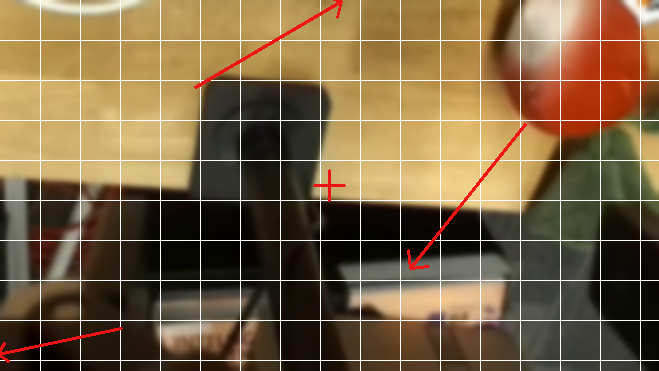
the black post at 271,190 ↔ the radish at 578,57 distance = 6.8 inches.
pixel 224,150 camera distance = 19.7 inches.
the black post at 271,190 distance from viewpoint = 17.7 inches.
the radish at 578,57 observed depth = 17.6 inches.
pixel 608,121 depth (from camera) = 18.3 inches.
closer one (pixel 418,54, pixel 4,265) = Pixel 418,54.
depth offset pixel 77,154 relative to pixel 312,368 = 5.9 inches.
